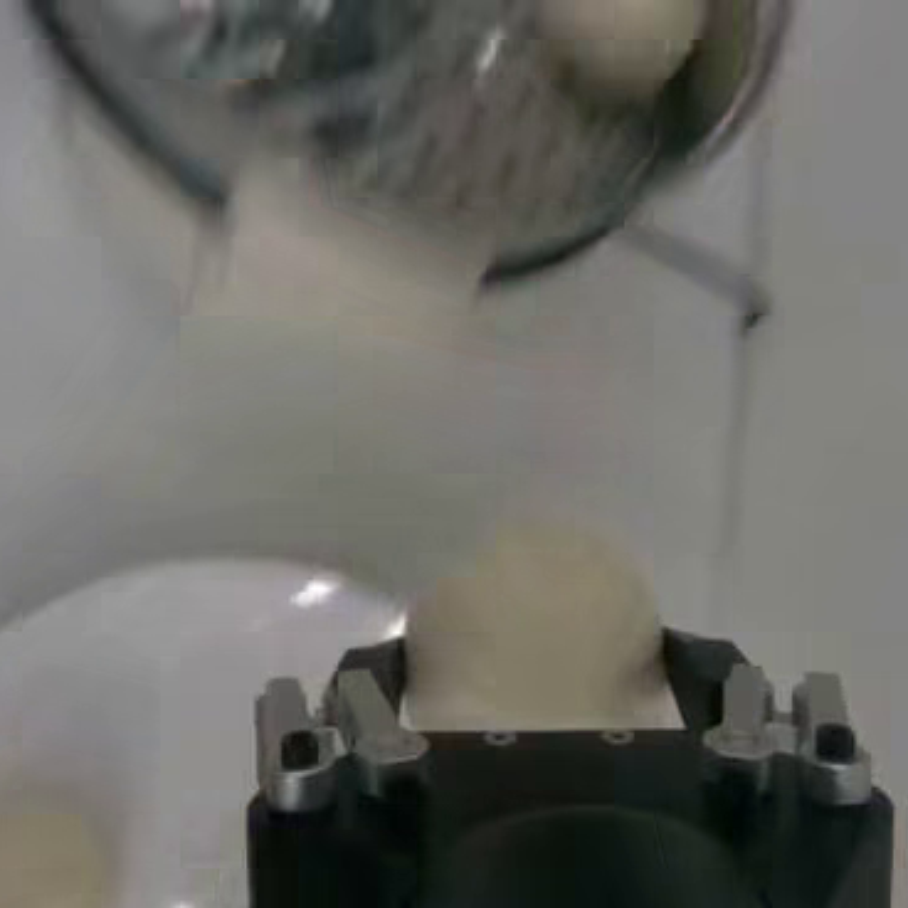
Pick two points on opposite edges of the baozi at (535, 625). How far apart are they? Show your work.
Real span ≈ 7.1 cm
Edges: (408, 625), (660, 625)
Apparent span = 660 − 408 = 252 px
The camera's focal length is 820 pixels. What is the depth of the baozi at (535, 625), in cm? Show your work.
Distance from the camera = focal length × real span / apparent span = 820 × 7.1 / 252 = 23.1 cm
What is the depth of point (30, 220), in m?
0.40
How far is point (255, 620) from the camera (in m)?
0.42
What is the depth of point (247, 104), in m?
0.30
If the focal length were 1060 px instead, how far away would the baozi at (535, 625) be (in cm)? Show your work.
Distance from the camera = focal length × real span / apparent span = 1060 × 7.1 / 252 = 29.9 cm
